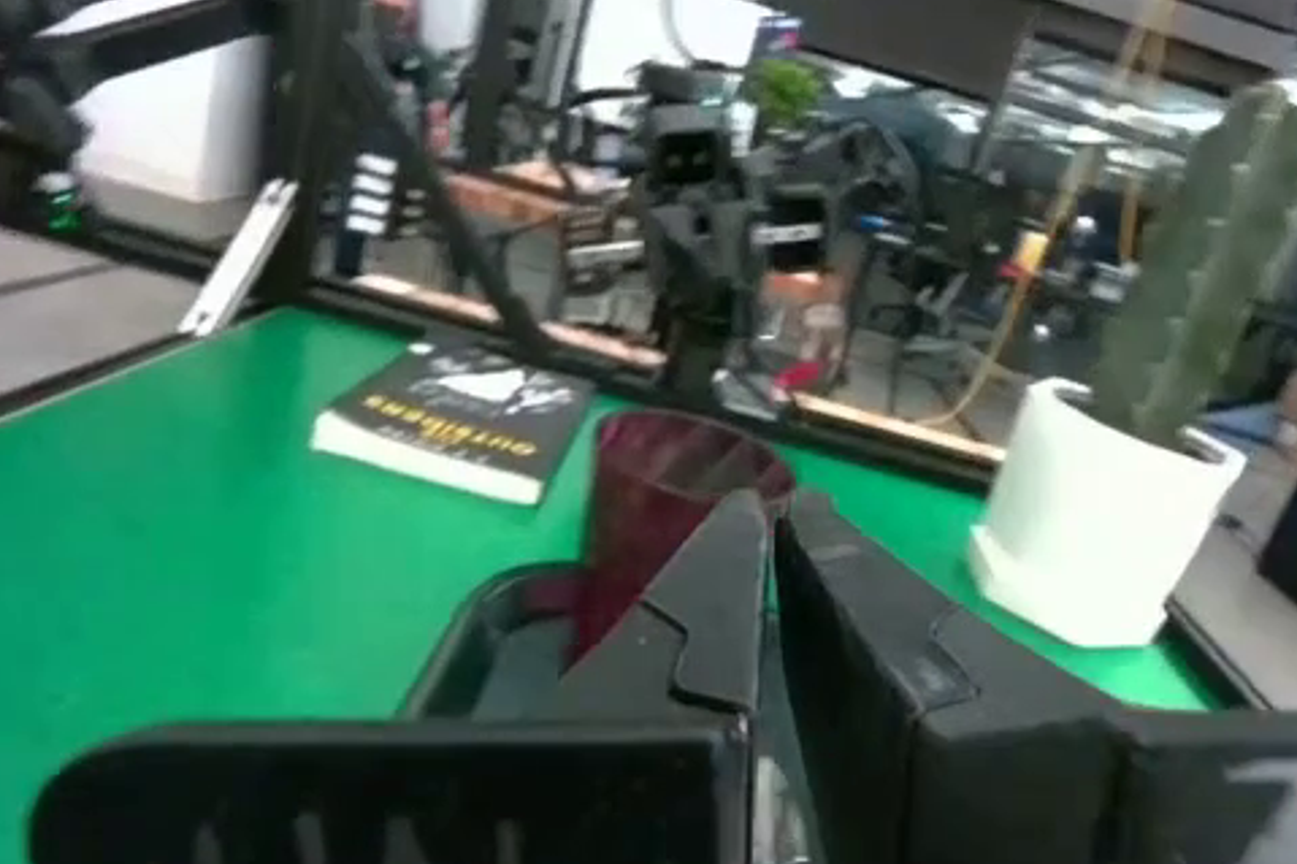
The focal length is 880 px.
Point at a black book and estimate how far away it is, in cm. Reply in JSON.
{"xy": [467, 421], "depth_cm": 60.3}
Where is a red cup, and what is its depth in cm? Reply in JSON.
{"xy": [675, 461], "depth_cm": 41.3}
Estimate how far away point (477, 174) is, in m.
1.957
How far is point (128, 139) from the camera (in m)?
4.007
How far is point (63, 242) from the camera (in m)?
0.792
